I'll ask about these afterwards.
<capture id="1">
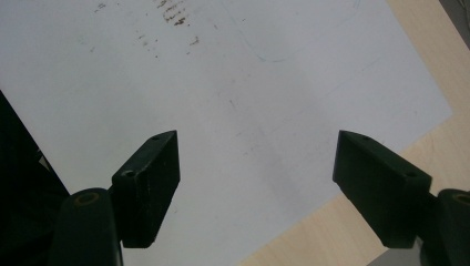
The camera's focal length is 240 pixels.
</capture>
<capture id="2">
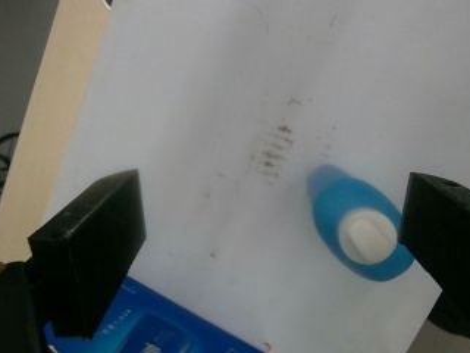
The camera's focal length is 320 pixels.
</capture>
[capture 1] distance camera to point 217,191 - 31.3 cm.
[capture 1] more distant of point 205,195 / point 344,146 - Point 205,195.
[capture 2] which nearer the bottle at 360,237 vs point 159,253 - The bottle at 360,237.
